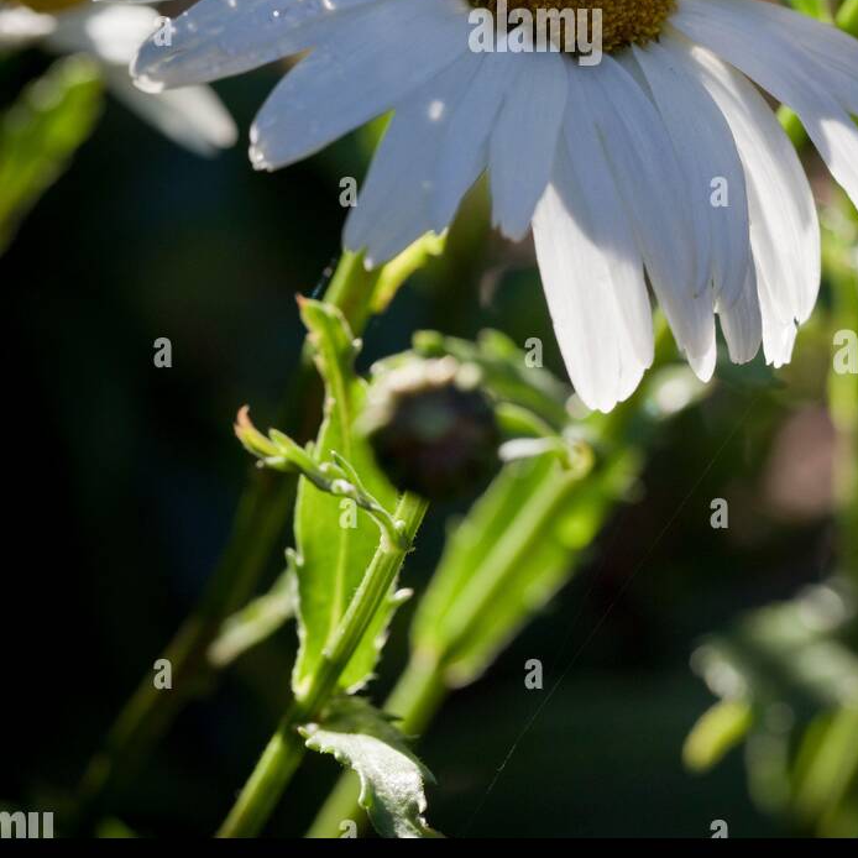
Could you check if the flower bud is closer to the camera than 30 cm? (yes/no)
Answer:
Yes
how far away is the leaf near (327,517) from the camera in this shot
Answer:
Approx. 23.0 cm
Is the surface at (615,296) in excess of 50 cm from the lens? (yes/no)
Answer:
No
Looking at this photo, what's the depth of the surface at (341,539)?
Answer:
Approx. 23.1 cm
